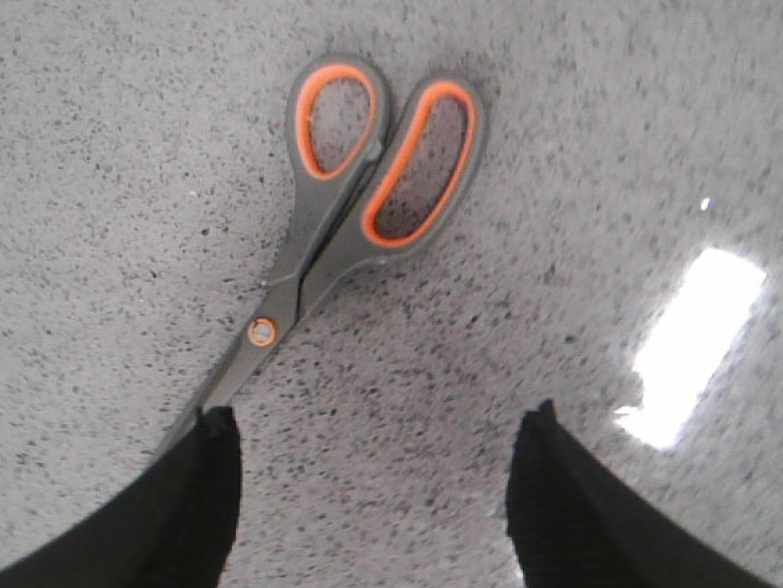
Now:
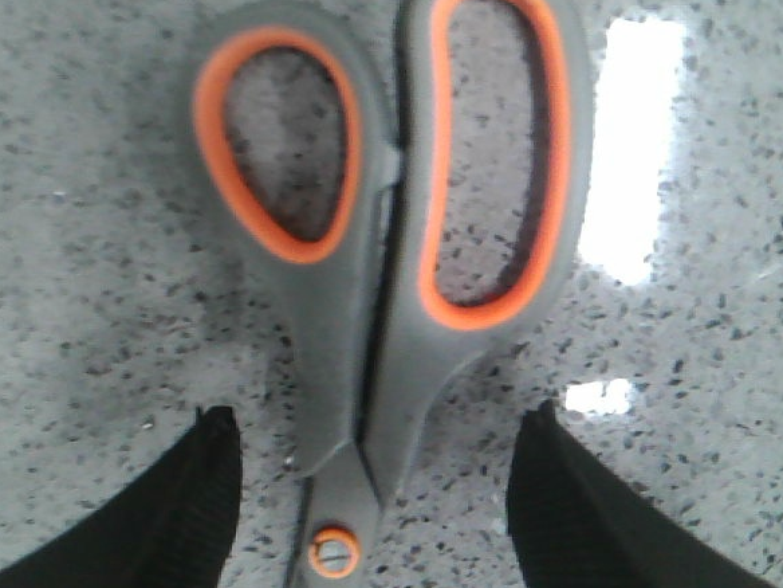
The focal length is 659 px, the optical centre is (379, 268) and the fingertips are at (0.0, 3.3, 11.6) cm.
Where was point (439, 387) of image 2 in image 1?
[351, 267]
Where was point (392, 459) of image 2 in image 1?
[312, 294]
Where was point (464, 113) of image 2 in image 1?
[424, 147]
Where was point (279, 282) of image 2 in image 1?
[301, 183]
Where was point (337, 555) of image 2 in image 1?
[263, 332]
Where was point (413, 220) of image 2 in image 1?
[374, 180]
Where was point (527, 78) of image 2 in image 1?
[459, 143]
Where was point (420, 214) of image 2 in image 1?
[379, 178]
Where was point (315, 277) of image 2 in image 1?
[319, 187]
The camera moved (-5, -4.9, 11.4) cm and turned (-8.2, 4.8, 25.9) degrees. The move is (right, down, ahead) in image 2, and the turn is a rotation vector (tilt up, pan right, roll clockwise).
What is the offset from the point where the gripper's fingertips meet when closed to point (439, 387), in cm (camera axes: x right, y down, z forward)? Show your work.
Match in image 1: (351, 267)
Lens distortion: small
Without the rotation = (351, 267) rotated by (8.2, -4.8, -25.9) degrees = (278, 200)
Disparity in y = 200 - 387 = -187 px
Pixels from centre = 200 - 268 = -68 px
Depth = (focal length · move down - pixels from centre · move ahead) / disparity = (659 · (-4.9) - (-68) · 11.4) / (-187) = (-3229.1 - (-775.2)) / (-187) = -2453.9 / (-187) = 13.1 cm
Right of the camera = (x - centre x) · depth / focal length = (439 - 379) · 13.1 / 659 = 1.2 cm
Down from the camera = (y - centre y) · depth / focal length = (387 - 268) · 13.1 / 659 = 2.4 cm
Offset = (right, down, depth) - fingertips = (1.2, 2.4, 13.1) - (0.0, 3.3, 11.6) = (1.2, -0.9, 1.5) cm
Between the fingers? no
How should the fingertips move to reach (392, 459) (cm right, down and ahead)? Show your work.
Match in image 1: (312, 294)
Lens distortion: small
Without the rotation = (312, 294) rotated by (8.2, -4.8, -25.9) degrees = (255, 242)
Disparity in y = 242 - 459 = -217 px
Pixels from centre = 242 - 268 = -26 px
Depth = (focal length · move down - pixels from centre · move ahead) / disparity = (659 · (-4.9) - (-26) · 11.4) / (-217) = (-3229.1 - (-296.4)) / (-217) = -2932.7 / (-217) = 13.5 cm
Right of the camera = (x - centre x) · depth / focal length = (392 - 379) · 13.5 / 659 = 0.3 cm
Down from the camera = (y - centre y) · depth / focal length = (459 - 268) · 13.5 / 659 = 3.9 cm
Offset = (right, down, depth) - fingertips = (0.3, 3.9, 13.5) - (0.0, 3.3, 11.6) = (0.3, 0.6, 1.9) cm
Between the fingers? no
